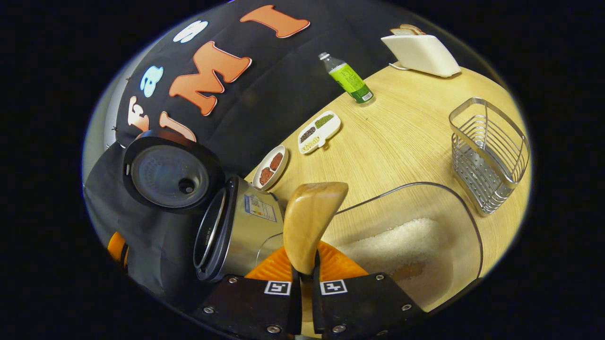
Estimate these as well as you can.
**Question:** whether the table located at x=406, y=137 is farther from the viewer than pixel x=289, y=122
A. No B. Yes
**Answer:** A

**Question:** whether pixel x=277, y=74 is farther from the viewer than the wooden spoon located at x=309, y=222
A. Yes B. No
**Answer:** A

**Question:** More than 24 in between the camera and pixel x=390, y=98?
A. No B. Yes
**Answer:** A

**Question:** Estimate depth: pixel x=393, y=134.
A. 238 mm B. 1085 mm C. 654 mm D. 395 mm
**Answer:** A

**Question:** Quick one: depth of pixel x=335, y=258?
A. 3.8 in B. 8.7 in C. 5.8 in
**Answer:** A

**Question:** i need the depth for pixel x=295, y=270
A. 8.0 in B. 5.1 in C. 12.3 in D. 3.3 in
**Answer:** D

